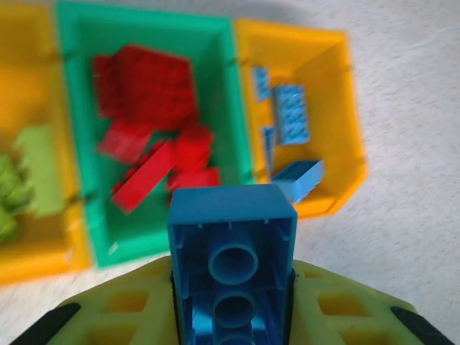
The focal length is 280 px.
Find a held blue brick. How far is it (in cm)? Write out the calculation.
Pixel: (232, 215)
Opposite edges: (172, 264), (292, 264)
Size in pixels = 292 - 172 = 120 px
Real size: about 3.1 cm
Distance = focal length * real size / size in pixels = 280 * 3.1 / 120 = 7.2 cm
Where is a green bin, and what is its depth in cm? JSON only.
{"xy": [223, 86], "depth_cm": 22.6}
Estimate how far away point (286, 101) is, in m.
0.301
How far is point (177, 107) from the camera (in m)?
0.244
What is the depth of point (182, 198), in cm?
8.0
